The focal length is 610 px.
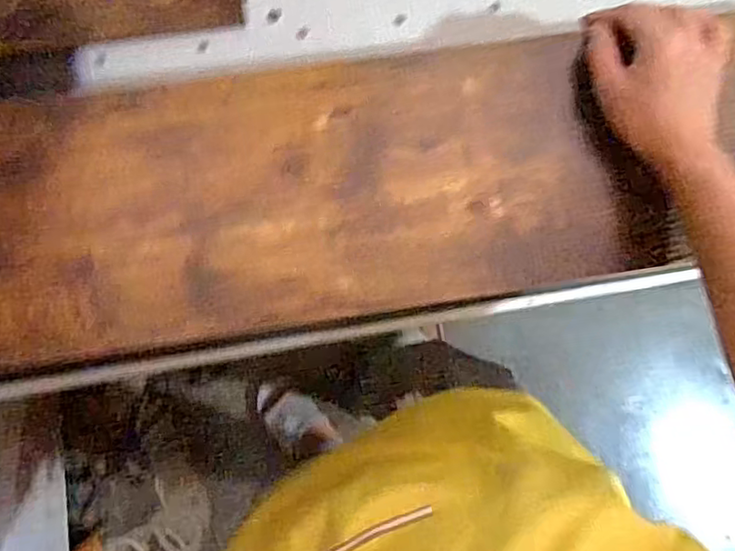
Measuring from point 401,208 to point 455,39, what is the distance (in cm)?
21.8

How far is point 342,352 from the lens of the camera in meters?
1.407

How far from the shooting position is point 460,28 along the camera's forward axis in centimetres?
60.8

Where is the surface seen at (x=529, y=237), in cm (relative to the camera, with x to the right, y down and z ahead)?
(13.0, -3.4, 51.5)

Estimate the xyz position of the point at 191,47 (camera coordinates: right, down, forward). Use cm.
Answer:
(-17.1, -22.2, 55.9)

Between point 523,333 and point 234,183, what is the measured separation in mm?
1140

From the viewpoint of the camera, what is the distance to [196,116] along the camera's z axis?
48.3 cm

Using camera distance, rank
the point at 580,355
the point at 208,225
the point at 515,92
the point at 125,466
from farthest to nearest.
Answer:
the point at 580,355
the point at 125,466
the point at 515,92
the point at 208,225

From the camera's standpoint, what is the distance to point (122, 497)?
130.7 cm

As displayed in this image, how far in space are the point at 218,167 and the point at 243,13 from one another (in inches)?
7.59

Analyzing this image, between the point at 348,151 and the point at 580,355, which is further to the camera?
the point at 580,355

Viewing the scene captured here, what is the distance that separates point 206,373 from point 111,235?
96.7 centimetres

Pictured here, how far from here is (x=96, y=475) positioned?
1288 mm

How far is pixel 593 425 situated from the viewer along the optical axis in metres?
1.489

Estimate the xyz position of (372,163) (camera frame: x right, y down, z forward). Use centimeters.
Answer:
(0.3, -9.6, 50.6)

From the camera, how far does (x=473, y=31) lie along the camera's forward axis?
611 millimetres

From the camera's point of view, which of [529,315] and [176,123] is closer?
[176,123]

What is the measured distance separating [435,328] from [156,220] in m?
1.049

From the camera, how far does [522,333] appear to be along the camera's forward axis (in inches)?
59.26

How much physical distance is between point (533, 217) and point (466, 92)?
0.119 m

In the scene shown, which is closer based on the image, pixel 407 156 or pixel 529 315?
pixel 407 156

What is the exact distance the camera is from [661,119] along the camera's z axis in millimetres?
489

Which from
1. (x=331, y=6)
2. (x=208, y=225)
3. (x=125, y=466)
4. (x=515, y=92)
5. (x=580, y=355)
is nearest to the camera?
(x=208, y=225)
